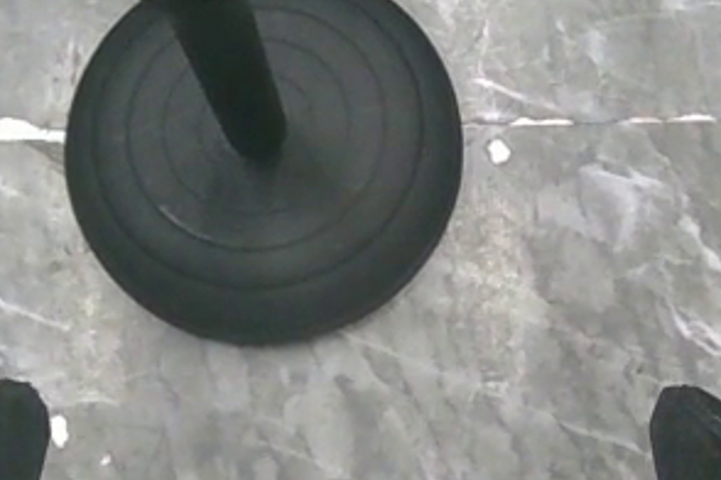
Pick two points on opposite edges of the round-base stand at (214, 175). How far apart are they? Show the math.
Real span ≈ 11.0 cm
Endpoints: (80, 229), (450, 83)
Apparent span = √((450 − 80)² + (229 − 83)²) = 398 px
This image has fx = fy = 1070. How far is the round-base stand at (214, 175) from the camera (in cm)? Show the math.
Distance = focal length × real span ÷ apparent span = 1070 × 11.0 ÷ 398 = 29.6 cm
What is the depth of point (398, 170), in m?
0.289
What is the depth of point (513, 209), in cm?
29.6
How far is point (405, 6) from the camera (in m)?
0.312
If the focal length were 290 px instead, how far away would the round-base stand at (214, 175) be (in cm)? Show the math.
Distance = focal length × real span ÷ apparent span = 290 × 11.0 ÷ 398 = 8.0 cm
